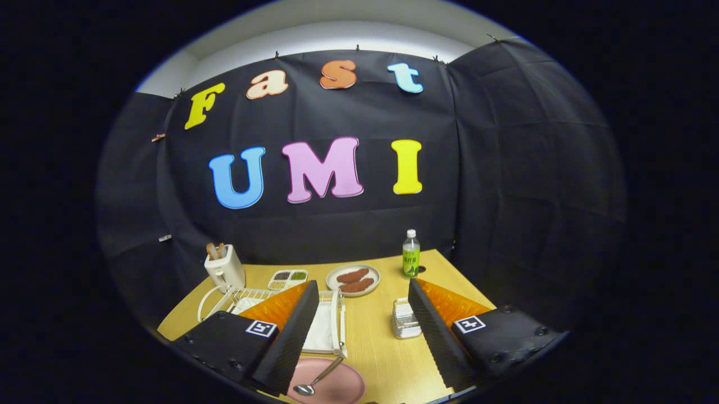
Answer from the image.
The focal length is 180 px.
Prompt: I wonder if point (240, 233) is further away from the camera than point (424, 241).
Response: No

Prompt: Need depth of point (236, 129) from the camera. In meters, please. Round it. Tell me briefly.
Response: Around 0.66 metres.

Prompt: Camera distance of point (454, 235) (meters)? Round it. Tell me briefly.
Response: Close to 1.02 metres.

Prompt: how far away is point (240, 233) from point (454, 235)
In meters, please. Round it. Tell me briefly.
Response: Somewhere around 1.20 metres.

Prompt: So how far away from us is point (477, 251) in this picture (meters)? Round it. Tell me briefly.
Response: 0.85 metres, roughly.

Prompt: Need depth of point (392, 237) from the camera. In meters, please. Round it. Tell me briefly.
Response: 0.92 metres from the camera.

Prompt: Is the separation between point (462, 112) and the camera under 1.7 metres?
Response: Yes

